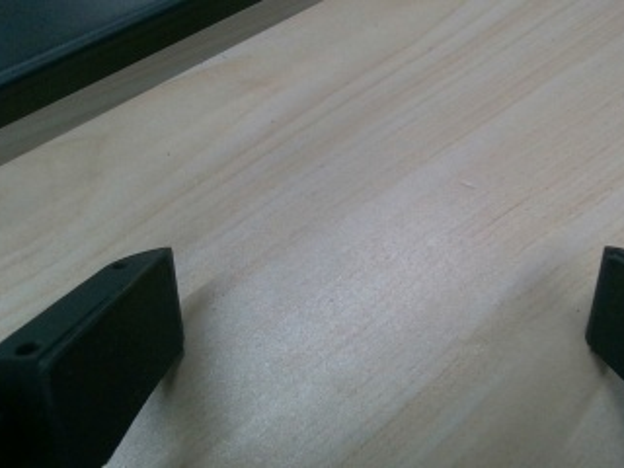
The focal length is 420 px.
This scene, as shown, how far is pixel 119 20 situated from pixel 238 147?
87mm

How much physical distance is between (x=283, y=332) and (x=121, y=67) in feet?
0.456

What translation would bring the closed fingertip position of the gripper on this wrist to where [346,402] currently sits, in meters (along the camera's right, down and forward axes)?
(-0.008, 0.040, 0.006)

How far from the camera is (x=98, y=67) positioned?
0.607 feet

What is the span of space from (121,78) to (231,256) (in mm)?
100

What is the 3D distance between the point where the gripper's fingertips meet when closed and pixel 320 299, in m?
0.028

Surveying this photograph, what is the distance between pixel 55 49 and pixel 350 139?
0.422ft

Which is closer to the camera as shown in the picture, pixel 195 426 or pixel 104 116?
pixel 195 426

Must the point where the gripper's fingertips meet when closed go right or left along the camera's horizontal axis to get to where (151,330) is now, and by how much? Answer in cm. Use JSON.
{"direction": "left", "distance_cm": 4.9}

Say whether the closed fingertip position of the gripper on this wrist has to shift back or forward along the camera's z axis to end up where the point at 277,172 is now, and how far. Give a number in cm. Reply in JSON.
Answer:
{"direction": "forward", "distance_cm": 3.9}

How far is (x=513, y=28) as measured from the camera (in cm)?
17.8

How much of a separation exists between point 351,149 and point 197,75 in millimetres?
77

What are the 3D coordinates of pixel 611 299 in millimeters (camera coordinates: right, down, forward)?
(63, 14, 85)

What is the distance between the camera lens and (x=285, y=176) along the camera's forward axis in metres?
0.151

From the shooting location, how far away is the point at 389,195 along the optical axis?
147mm

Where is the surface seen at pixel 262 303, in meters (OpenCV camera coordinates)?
(-0.015, 0.022, 0.134)

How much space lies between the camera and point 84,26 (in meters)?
0.187

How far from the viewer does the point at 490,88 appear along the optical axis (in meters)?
0.165

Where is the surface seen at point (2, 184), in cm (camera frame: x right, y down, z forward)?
(-11.2, -1.8, 16.2)

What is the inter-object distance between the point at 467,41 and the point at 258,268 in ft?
0.426

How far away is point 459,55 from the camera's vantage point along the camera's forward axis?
17.2cm

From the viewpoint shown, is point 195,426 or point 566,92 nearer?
point 195,426

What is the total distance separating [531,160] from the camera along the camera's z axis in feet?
0.489

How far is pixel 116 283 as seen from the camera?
0.080 m
